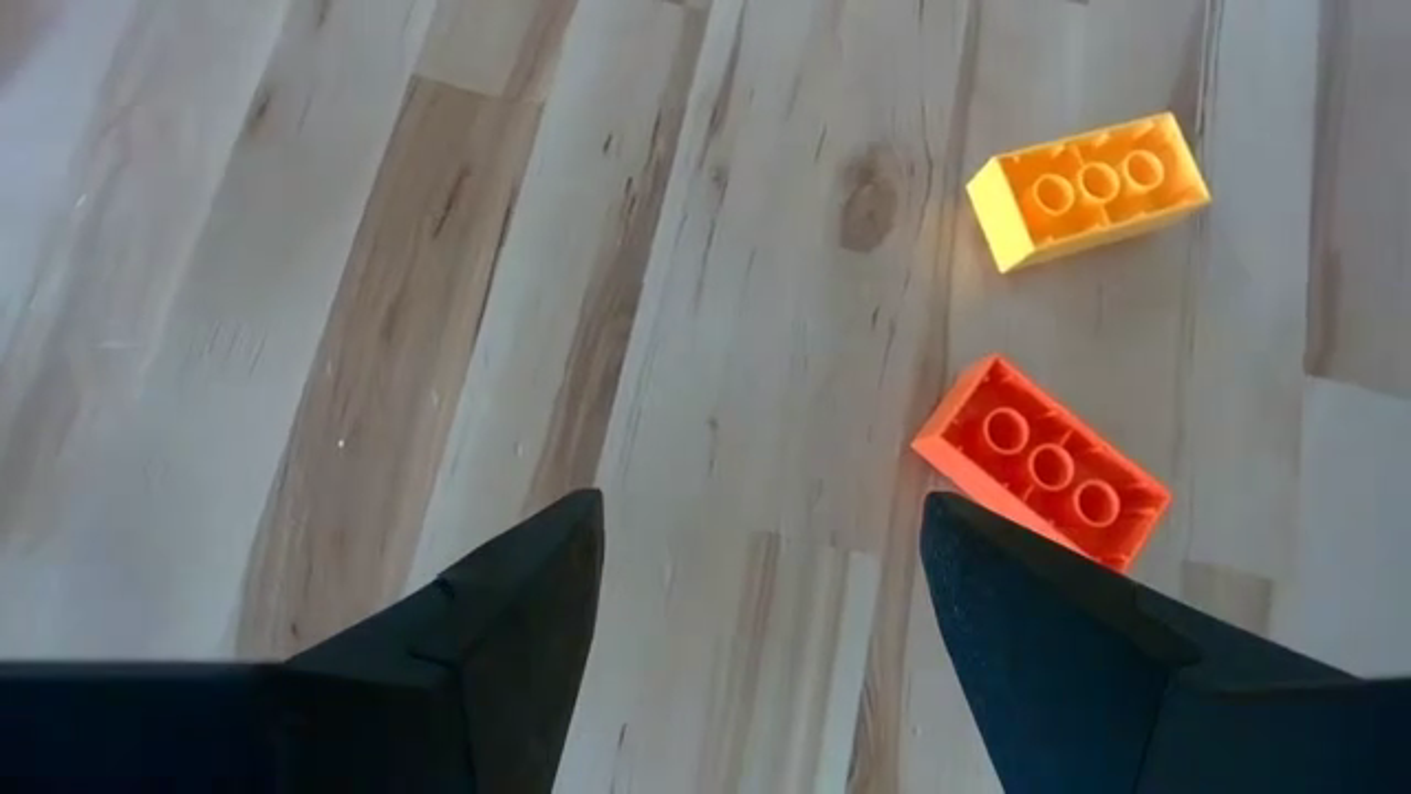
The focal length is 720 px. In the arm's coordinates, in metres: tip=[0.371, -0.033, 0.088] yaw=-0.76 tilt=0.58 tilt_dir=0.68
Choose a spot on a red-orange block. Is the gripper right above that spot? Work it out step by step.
Red-orange block: pixel (1006, 442)
Where the gripper would land: (717, 548)
Error right in the image ≈ 0.081 m
Error up in the image ≈ 0.028 m
Image right, in the arm's axes = (cos(yaw), sin(yaw)) = (cos(-0.76), sin(-0.76)) = (0.725, -0.689)
Image up, in the arm's axes = (-sin(yaw), cos(yaw)) = (0.689, 0.725)
Move = error right · image right + error up · image up = 0.081 · (0.725, -0.689) + 0.028 · (0.689, 0.725) = (0.078, -0.036) m
New position = tip + move = (0.371, -0.033) + (0.078, -0.036) = (0.449, -0.069) m
Length of the move = √(0.078² + (-0.036)²) = 0.086 m
Lined up (within 0.02 m)? 0.086 ≥ 0.02, so no
